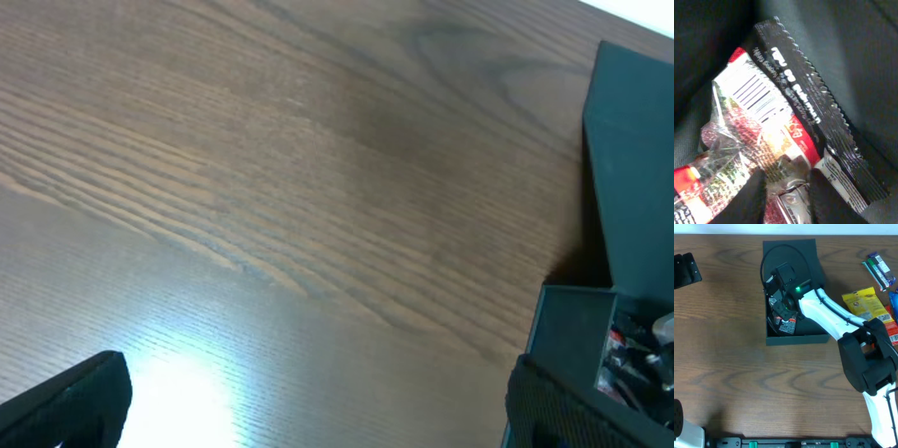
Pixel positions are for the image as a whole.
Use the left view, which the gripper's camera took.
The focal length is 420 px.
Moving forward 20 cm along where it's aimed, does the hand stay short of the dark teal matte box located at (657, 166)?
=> yes
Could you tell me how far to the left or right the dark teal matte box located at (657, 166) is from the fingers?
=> Roughly 31.6 cm right for the dark teal matte box located at (657, 166).
